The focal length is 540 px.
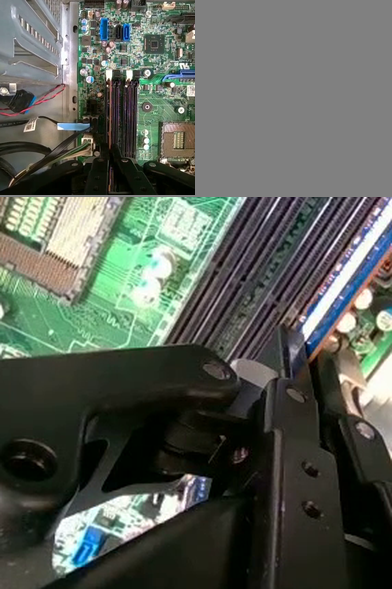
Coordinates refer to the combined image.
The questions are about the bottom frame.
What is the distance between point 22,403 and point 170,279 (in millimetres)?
100

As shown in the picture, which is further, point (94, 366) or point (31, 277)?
point (31, 277)

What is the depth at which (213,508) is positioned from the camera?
84mm

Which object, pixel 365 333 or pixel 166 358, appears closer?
pixel 166 358

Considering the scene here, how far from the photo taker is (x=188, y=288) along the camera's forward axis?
0.173 meters

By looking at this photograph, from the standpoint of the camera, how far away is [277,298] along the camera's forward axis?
0.167m

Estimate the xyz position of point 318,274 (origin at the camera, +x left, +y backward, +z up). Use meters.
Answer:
(-0.037, -0.160, 0.036)

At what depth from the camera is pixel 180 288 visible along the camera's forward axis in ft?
0.570

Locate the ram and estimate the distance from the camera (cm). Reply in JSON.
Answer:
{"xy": [367, 258], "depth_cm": 15.2}

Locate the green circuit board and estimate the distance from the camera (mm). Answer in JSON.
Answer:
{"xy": [177, 228], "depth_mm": 164}

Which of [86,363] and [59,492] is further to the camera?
[86,363]

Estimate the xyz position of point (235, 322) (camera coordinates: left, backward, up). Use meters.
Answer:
(-0.013, -0.173, 0.023)

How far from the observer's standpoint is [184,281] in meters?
0.173

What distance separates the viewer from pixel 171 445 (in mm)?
108

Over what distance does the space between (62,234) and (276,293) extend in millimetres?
67

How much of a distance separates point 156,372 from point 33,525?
1.54 inches

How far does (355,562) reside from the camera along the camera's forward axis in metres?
0.085

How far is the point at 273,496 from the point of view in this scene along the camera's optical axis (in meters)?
0.081

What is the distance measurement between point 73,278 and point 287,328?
6.9cm
